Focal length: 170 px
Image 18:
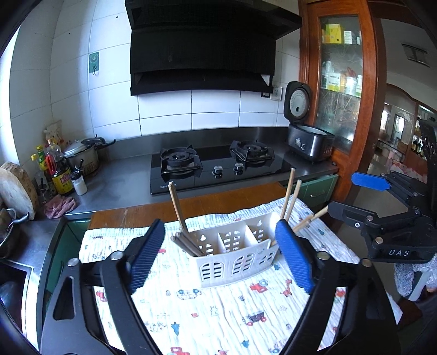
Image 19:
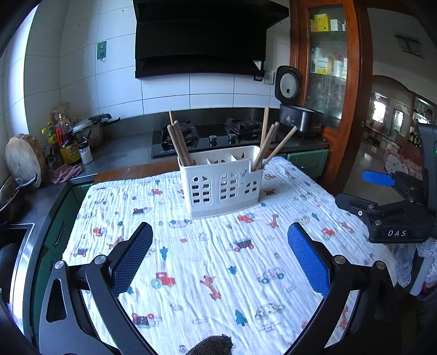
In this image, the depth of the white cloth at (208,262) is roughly 29.4 cm.
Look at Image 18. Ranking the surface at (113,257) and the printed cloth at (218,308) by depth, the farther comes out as the printed cloth at (218,308).
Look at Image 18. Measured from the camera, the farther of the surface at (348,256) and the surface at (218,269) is the surface at (348,256).
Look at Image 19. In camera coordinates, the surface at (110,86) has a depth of 82.9 cm.
